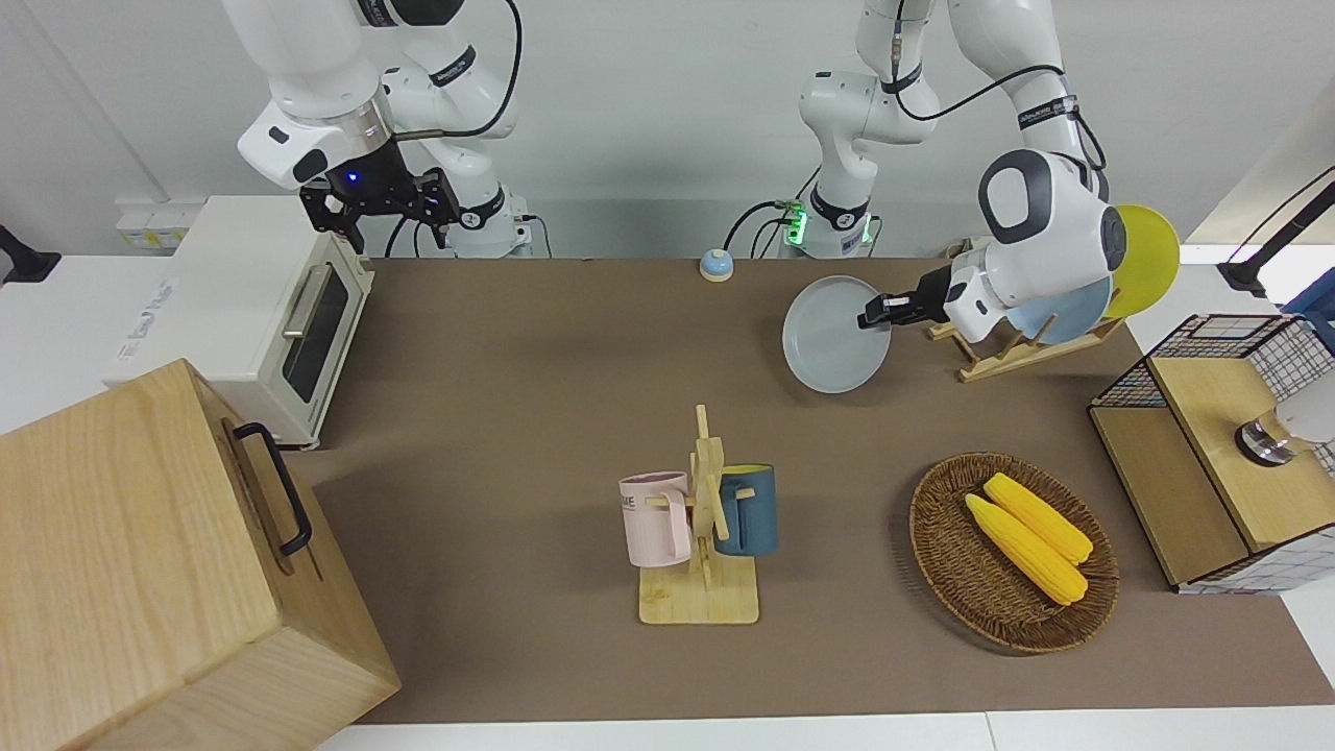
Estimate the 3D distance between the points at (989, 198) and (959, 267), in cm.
9.2
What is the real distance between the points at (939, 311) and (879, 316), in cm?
8.1
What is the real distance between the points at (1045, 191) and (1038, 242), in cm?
5.7
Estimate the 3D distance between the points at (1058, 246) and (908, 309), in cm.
20.6
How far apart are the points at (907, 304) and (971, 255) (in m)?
0.106
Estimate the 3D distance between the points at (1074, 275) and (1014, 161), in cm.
15.2
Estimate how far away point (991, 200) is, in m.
0.772
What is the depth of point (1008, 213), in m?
0.755
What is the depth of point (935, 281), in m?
0.861
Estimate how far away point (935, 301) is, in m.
0.862
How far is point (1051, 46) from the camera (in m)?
0.782
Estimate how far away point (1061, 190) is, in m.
0.729
